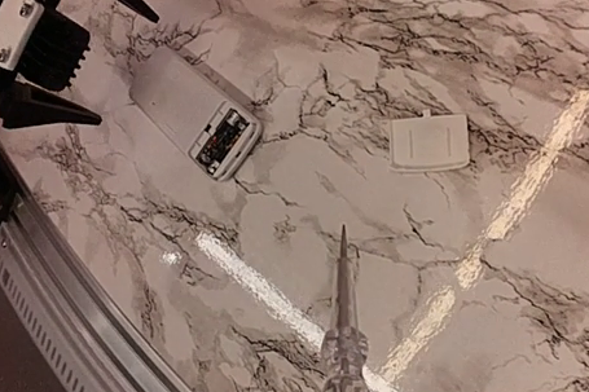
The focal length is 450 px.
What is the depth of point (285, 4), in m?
0.308
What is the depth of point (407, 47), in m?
0.273
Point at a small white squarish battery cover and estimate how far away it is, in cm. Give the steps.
Position in the image: (425, 144)
Edge pixels: (390, 141), (467, 141)
Span in the image = 467 - 390 = 77 px
Real span ≈ 4.8 cm
Depth = focal length * real span / span in the image = 450 * 4.8 / 77 = 28.1 cm
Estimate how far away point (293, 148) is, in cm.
29.7
